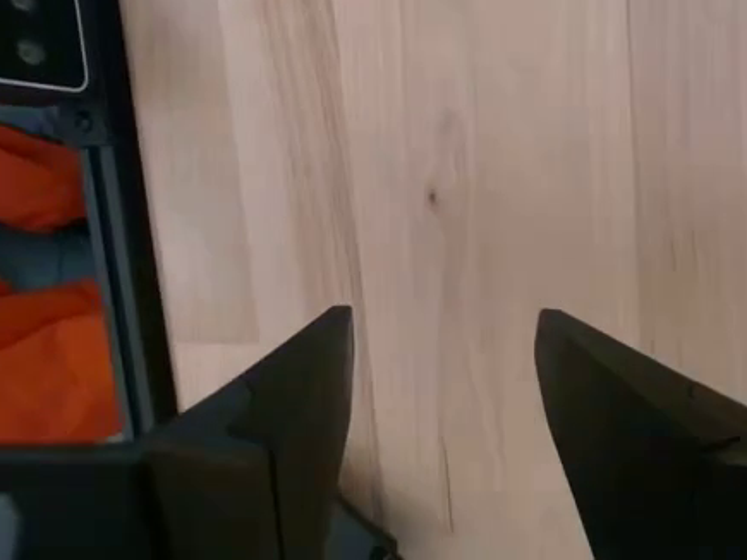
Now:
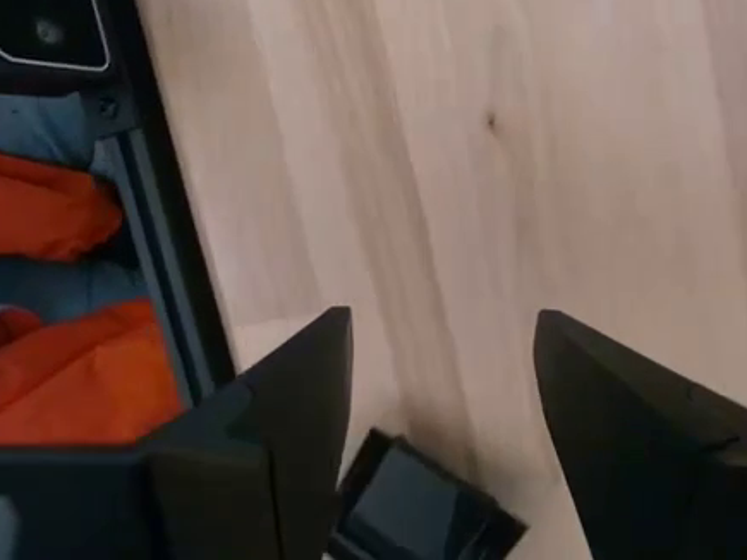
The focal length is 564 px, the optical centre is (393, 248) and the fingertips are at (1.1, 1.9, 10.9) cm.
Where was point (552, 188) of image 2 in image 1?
[478, 250]
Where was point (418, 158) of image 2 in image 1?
[360, 219]
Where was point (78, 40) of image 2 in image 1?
[59, 60]
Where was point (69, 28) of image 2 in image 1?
[52, 49]
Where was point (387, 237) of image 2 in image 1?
[324, 282]
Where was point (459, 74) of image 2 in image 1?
[409, 151]
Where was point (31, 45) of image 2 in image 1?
[10, 65]
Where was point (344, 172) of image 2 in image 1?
[293, 216]
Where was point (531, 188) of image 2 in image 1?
[460, 253]
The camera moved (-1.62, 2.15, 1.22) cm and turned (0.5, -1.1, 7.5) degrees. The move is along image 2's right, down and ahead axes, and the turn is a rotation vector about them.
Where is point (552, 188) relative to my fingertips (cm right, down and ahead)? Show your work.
Match in image 1: (478, 250)
Lens distortion: small
Without the rotation = (478, 250) rotated by (-0.5, 1.1, -7.5) degrees = (489, 243)
Parallax in x = 489 - 552 = -63 px
Pixels from centre = 489 - 393 = 96 px
Depth = (focal length · move right - pixels from centre · move ahead) / parallax = (564 · (-1.62) - 96 · 1.22) / (-63) = (-913.68 - 117.12) / (-63) = -1030.8 / (-63) = 16.4 cm
Right of the camera = (x - centre x) · depth / focal length = (552 - 393) · 16.4 / 564 = 4.6 cm
Down from the camera = (y - centre y) · depth / focal length = (188 - 248) · 16.4 / 564 = -1.7 cm
From the fingertips = (right, down, depth) - fingertips = (4.6, -1.7, 16.4) - (1.1, 1.9, 10.9) = (3.5, -3.6, 5.5) cm
Between the fingers? no
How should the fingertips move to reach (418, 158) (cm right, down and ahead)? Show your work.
Match in image 1: (360, 219)
Lens distortion: small
Without the rotation = (360, 219) rotated by (-0.5, 1.1, -7.5) degrees = (368, 228)
Parallax in y = 228 - 158 = 70 px
Pixels from centre = 228 - 248 = -20 px
Depth = (focal length · move down - pixels from centre · move ahead) / parallax = (564 · 2.15 - (-20) · 1.22) / 70 = (1212.6 - (-24.4)) / 70 = 1237 / 70 = 17.7 cm
Right of the camera = (x - centre x) · depth / focal length = (418 - 393) · 17.7 / 564 = 0.8 cm
Down from the camera = (y - centre y) · depth / focal length = (158 - 248) · 17.7 / 564 = -2.8 cm
From the fingertips = (right, down, depth) - fingertips = (0.8, -2.8, 17.7) - (1.1, 1.9, 10.9) = (-0.3, -4.7, 6.8) cm
Between the fingers? no
